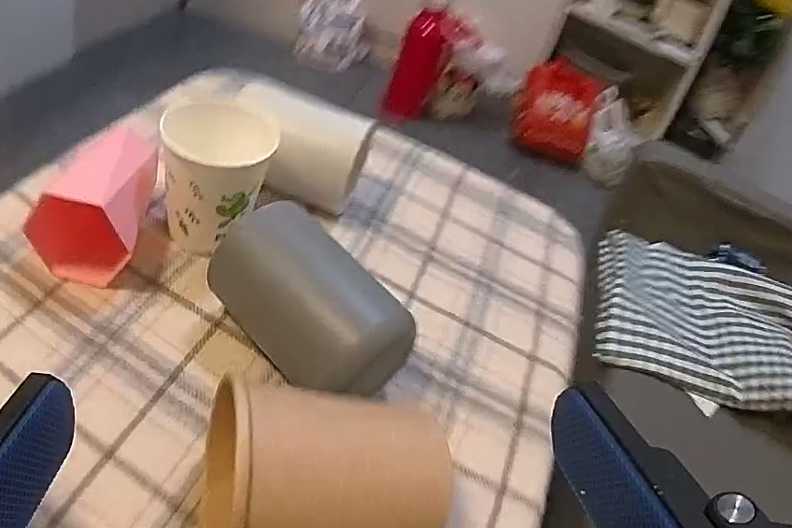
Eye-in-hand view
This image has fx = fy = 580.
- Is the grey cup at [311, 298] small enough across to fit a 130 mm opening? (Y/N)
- Y
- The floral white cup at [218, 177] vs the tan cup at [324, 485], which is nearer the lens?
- the tan cup
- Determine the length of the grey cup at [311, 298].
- 114 mm
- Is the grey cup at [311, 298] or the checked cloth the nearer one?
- the grey cup
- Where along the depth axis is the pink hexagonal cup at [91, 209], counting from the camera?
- 293 mm
